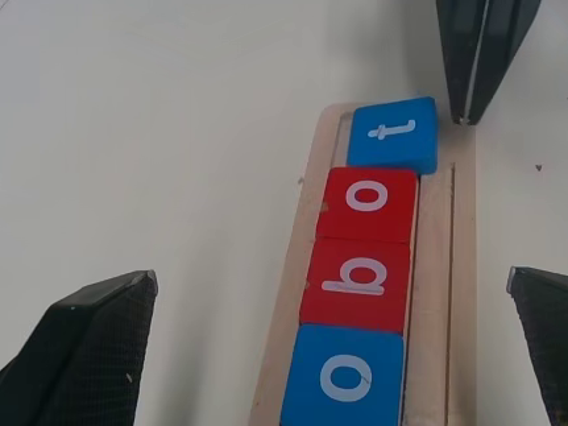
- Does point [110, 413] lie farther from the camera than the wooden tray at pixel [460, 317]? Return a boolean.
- false
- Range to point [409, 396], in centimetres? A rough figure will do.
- 12 centimetres
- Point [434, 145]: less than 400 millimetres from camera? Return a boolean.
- true
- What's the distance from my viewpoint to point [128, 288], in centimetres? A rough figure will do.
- 9 centimetres
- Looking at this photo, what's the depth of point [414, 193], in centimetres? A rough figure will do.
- 15 centimetres
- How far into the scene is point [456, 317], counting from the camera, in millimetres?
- 136 millimetres
